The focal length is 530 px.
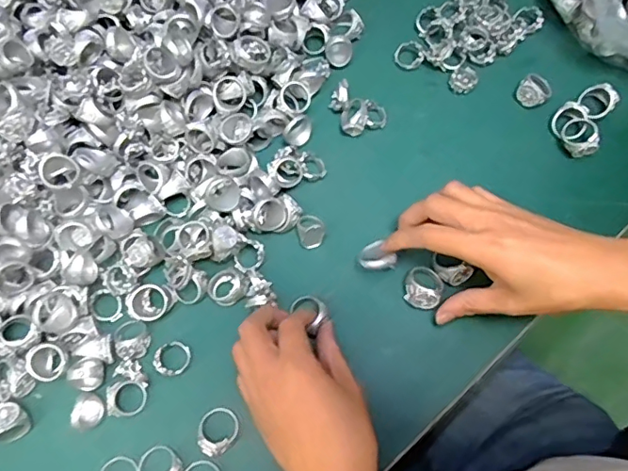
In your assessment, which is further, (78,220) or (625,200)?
(625,200)

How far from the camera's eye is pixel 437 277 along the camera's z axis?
1.274 feet

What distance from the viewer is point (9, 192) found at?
0.360m

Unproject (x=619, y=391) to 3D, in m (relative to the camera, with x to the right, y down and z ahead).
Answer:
(0.496, 0.253, 0.862)

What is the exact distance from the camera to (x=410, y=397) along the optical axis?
0.365m

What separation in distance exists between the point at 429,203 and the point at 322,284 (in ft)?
0.328

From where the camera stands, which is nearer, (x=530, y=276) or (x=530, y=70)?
(x=530, y=276)

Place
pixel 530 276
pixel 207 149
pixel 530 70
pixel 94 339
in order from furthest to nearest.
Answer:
pixel 530 70 → pixel 207 149 → pixel 94 339 → pixel 530 276

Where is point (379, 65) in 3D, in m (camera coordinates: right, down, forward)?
(0.057, -0.148, 0.461)

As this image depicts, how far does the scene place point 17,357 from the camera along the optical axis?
364mm

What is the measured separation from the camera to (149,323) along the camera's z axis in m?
0.382

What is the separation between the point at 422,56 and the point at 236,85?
0.524 ft

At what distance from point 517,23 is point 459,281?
239 mm

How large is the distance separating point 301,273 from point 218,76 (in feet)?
0.551

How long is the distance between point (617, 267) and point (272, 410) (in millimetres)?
222

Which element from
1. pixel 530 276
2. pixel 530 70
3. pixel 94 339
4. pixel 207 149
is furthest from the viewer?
pixel 530 70

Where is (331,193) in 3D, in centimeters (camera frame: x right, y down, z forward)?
(1.4, -3.3, 41.5)

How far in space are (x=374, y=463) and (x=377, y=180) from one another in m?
0.212

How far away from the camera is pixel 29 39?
390mm

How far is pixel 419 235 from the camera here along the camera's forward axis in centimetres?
34.4

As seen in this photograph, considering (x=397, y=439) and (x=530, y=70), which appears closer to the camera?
(x=397, y=439)

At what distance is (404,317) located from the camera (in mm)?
383

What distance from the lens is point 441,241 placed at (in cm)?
33.7
